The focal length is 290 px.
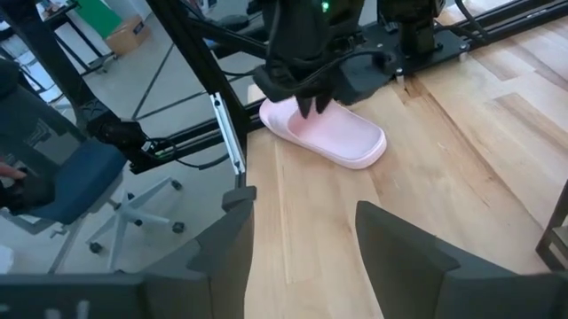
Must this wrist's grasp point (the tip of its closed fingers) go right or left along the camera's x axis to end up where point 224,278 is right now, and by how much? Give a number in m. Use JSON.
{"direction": "left", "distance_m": 0.023}

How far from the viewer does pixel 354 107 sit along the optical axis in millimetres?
522

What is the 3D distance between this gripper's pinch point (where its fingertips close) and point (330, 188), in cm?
32.1

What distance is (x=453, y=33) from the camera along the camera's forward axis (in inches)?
20.35

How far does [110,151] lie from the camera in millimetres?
1550

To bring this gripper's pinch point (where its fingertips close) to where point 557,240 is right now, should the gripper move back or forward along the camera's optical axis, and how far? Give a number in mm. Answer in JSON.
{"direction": "forward", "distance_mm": 132}

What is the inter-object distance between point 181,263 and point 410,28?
1.802ft

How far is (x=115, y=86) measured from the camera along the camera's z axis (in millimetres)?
4251

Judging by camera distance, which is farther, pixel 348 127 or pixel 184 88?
pixel 184 88

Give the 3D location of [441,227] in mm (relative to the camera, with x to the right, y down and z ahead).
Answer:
(184, 76, 326)

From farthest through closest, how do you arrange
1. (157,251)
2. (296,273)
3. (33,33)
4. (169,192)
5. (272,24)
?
1. (169,192)
2. (157,251)
3. (33,33)
4. (296,273)
5. (272,24)

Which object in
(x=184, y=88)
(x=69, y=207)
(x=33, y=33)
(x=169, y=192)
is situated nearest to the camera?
(x=33, y=33)

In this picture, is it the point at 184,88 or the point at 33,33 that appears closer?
the point at 33,33

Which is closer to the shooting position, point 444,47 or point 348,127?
point 348,127

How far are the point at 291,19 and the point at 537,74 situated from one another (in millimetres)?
401

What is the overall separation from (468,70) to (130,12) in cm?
660.4

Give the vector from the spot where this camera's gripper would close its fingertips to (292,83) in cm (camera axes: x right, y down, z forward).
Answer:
(0.3, -10.8, 22.4)

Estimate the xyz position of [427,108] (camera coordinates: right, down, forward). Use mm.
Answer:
(232, -83, 453)

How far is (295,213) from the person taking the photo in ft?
1.363

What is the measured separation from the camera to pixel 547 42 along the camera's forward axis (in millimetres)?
450

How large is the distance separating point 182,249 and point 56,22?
632.8cm

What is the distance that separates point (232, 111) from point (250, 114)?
0.069 meters

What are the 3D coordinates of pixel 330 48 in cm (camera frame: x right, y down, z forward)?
(5.1, -11.7, 29.6)

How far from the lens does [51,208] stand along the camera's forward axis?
4.531 ft

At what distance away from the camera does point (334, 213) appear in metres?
0.392

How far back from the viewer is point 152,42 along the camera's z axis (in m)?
5.164

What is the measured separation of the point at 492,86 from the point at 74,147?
2.063 meters
